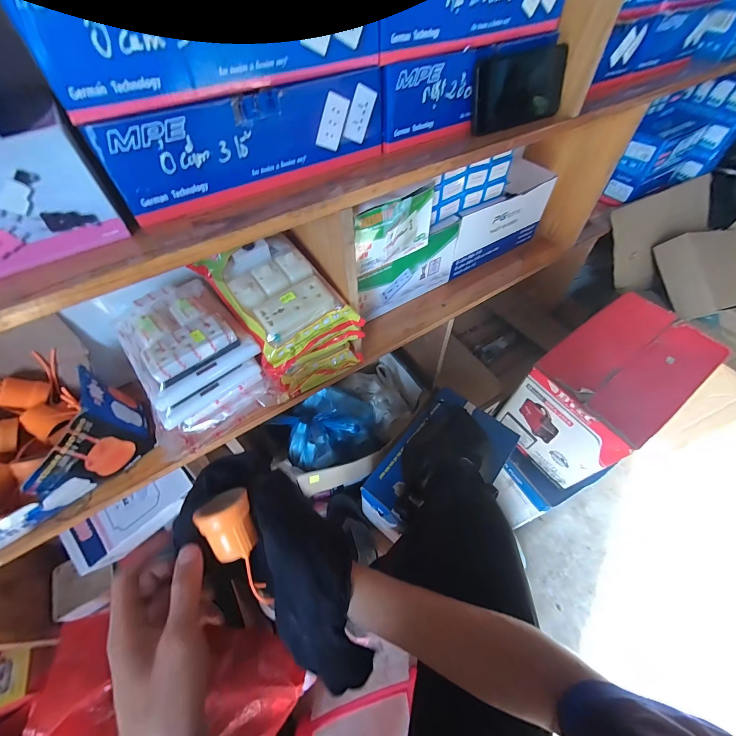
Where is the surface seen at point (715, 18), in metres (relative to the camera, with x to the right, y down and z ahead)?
(0.652, -0.655, 0.601)

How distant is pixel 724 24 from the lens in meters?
0.621

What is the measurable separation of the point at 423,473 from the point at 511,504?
501 millimetres

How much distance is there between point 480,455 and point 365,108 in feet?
1.871

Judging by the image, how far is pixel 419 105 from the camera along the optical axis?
39.3 cm

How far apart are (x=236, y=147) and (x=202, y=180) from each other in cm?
4.7

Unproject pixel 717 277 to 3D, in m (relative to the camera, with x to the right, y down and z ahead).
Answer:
(1.099, -0.285, 1.007)

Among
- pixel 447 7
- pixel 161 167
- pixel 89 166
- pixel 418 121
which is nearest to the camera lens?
pixel 89 166

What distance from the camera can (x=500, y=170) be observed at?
0.606 meters

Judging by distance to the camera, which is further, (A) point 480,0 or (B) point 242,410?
(B) point 242,410

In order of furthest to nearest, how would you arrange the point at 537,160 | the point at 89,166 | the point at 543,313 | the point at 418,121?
the point at 543,313 > the point at 537,160 > the point at 418,121 > the point at 89,166

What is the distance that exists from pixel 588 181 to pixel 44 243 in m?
0.898

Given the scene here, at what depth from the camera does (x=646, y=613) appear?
1.009 metres

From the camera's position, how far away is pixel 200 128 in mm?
291

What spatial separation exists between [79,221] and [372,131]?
0.319 metres

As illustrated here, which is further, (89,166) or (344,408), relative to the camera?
(344,408)

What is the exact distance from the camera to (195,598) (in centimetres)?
25.3

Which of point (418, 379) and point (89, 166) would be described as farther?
point (418, 379)

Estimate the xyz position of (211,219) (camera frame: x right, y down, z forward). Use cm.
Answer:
(-15.8, -15.0, 32.4)

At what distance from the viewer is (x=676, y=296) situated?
81.9 cm

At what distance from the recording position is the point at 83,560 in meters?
0.563

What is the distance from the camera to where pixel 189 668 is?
0.762 ft

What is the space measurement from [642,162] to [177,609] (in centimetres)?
122.2
